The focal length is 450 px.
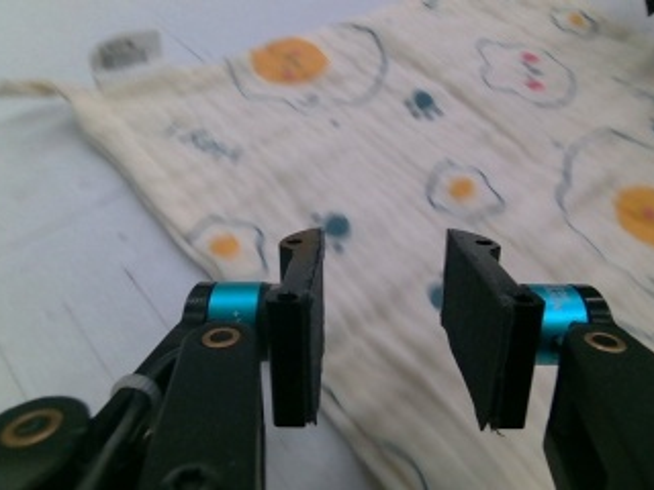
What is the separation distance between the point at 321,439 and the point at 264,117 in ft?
0.432

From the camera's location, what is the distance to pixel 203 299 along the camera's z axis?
0.270 ft

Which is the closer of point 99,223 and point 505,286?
point 505,286

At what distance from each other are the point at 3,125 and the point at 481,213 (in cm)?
19.0

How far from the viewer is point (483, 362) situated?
79mm

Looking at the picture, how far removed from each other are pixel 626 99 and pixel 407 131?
124 millimetres

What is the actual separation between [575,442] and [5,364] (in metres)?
0.140

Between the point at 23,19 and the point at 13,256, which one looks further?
the point at 23,19

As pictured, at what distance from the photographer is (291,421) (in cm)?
7.7

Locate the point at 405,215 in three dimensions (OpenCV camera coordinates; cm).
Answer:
(3.0, -1.1, 16.6)

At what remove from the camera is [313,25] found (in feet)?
0.774

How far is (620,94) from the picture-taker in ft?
0.730

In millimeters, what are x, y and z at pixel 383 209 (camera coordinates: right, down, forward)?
(21, -14, 167)

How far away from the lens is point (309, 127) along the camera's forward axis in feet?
0.622

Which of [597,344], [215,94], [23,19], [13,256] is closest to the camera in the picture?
[597,344]

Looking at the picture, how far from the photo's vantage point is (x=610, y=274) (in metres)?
0.158

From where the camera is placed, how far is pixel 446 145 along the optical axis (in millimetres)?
190
